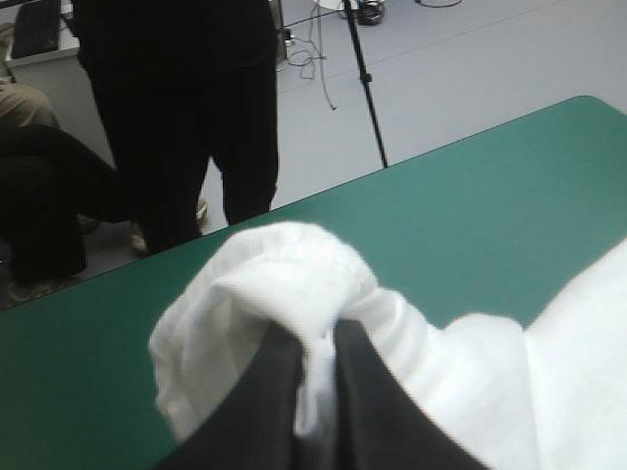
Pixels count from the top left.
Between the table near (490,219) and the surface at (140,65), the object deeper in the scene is the surface at (140,65).
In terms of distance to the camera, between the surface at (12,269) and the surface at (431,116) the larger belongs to the surface at (431,116).
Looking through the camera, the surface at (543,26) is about 2.65 m away.
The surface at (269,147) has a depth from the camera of 1.31 m.
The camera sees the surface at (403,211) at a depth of 0.81 m.
